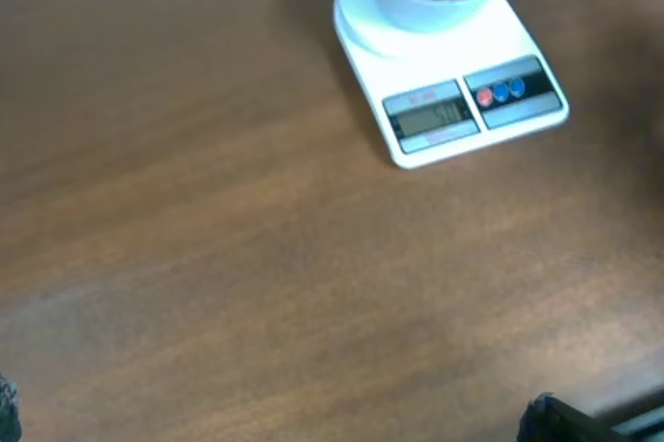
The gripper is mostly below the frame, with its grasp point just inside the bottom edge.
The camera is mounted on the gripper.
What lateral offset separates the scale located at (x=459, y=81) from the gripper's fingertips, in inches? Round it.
right by 6 in

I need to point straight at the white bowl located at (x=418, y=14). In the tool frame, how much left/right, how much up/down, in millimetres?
right by 112 mm and up by 40 mm

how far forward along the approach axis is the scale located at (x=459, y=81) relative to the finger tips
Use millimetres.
392 mm

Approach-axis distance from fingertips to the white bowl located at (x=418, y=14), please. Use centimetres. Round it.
39 cm

